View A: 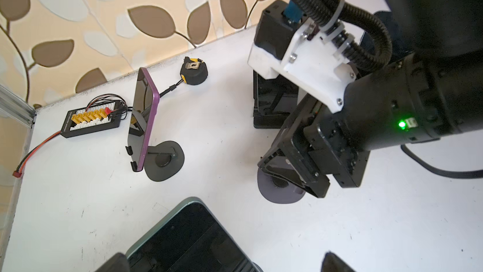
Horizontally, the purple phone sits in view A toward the left.
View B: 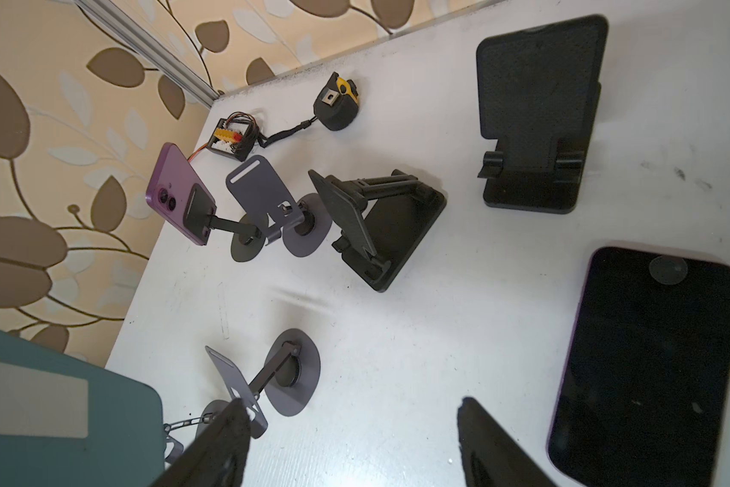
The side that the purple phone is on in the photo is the left.
